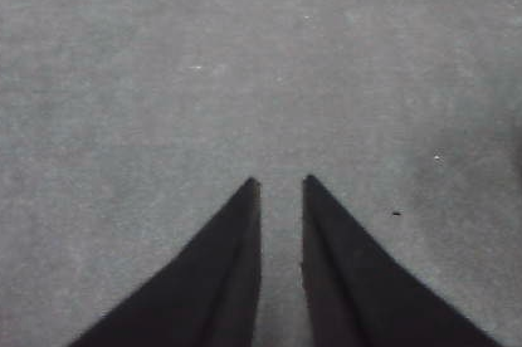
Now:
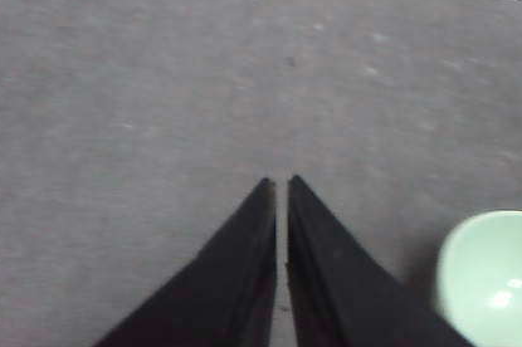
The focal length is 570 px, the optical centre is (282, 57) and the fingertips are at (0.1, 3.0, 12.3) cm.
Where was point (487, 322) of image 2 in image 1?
out of view
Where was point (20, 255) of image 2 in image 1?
[111, 196]
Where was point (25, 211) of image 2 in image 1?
[109, 157]
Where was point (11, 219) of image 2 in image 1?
[97, 165]
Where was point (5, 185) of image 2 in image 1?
[84, 137]
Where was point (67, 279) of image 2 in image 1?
[159, 213]
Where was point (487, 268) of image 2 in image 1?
out of view
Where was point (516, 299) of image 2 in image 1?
out of view
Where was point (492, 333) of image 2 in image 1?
out of view
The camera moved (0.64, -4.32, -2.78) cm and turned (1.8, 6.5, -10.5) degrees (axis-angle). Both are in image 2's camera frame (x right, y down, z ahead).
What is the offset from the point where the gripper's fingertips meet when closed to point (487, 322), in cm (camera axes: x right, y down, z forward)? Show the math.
Match in image 1: out of view, so can't triangulate
Depth ≈ 30.4 cm
Right of the camera = (x - centre x) · depth / focal length = (487 - 282) · 30.4 / 570 = 10.9 cm
Down from the camera = (y - centre y) · depth / focal length = (322 - 57) · 30.4 / 570 = 14.1 cm
From the fingertips = (right, down, depth) - fingertips = (10.9, 14.1, 30.4) - (0.1, 3.0, 12.3) = (10.8, 11.1, 18.1) cm
Would the fingertips close on that exact spot? no
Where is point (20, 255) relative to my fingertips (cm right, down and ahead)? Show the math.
Match in image 1: (111, 196)
Lens distortion: small
With the camera's turn undone = (111, 196) rotated by (-1.8, -6.5, 10.5) degrees = (11, 180)
Disparity in y = 180 - 255 = -75 px
Pixels from centre = 180 - 57 = 123 px
Depth = (focal length · move down - pixels from centre · move ahead) / disparity = (570 · (-4.32) - 123 · (-2.78)) / (-75) = (-2462.4 - (-341.94)) / (-75) = -2120.46 / (-75) = 28.3 cm
Right of the camera = (x - centre x) · depth / focal length = (20 - 282) · 28.3 / 570 = -13.0 cm
Down from the camera = (y - centre y) · depth / focal length = (255 - 57) · 28.3 / 570 = 9.8 cm
From the fingertips = (right, down, depth) - fingertips = (-13.0, 9.8, 28.3) - (0.1, 3.0, 12.3) = (-13.1, 6.8, 16.0) cm
Would the fingertips close on that exact spot? no
